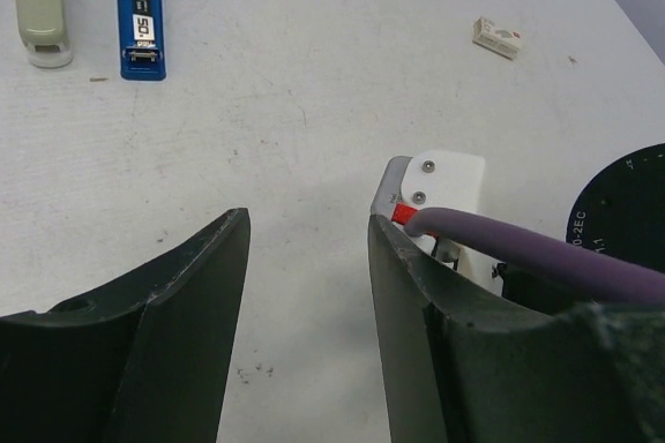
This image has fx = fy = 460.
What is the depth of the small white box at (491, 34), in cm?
49.5
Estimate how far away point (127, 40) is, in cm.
31.7
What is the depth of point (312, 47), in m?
0.414
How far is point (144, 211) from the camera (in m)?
0.297
